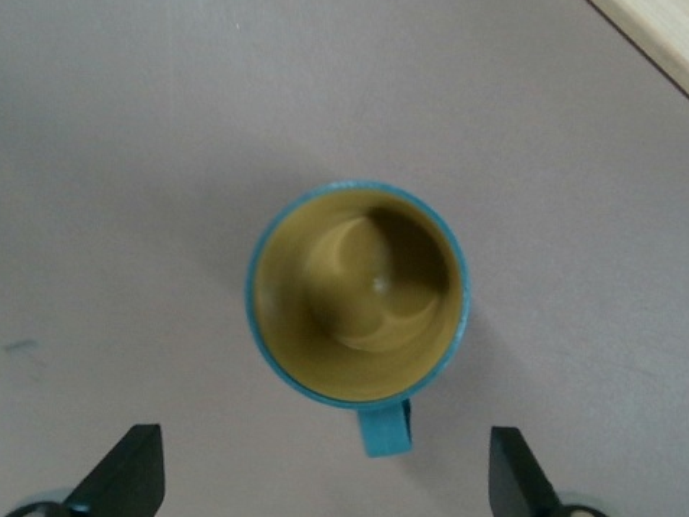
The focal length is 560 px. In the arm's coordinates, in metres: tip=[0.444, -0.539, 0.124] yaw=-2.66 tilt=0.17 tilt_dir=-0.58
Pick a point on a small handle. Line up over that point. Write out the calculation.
Small handle: at (383, 425)
Where the gripper would land: (363, 378)
Gap right in the image ≈ 0.014 m
Gap up in the image ≈ -0.003 m
Image right, in the arm's axes = (cos(yaw), sin(yaw)) = (cos(-2.66), sin(-2.66)) = (-0.886, -0.463)
Image up, in the arm's axes = (-sin(yaw), cos(yaw)) = (0.463, -0.886)
Move = gap right × image right + gap up × image up = 0.014 × (-0.886, -0.463) + (-0.003) × (0.463, -0.886) = (-0.014, -0.004) m
Goal = tip + move = (0.444, -0.539) + (-0.014, -0.004) = (0.430, -0.543) m
Length of the move = √((-0.014)² + (-0.004)²) = 0.015 m
Lined up before the move (within 0.02 m)? 0.015 < 0.02, so yes
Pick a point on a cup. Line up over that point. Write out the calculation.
Cup: at (358, 288)
Where the gripper would land: (363, 378)
Gap right in the image ≈ -0.002 m
Gap up in the image ≈ 0.048 m
Image right, in the arm's axes = (cos(yaw), sin(yaw)) = (cos(-2.66), sin(-2.66)) = (-0.886, -0.463)
Image up, in the arm's axes = (-sin(yaw), cos(yaw)) = (0.463, -0.886)
Move = gap right × image right + gap up × image up = -0.002 × (-0.886, -0.463) + 0.048 × (0.463, -0.886) = (0.024, -0.042) m
Goal = tip + move = (0.444, -0.539) + (0.024, -0.042) = (0.468, -0.581) m
Length of the move = √(0.024² + (-0.042)²) = 0.048 m
Lined up before the move (within 0.02 m)? 0.048 ≥ 0.02, so no
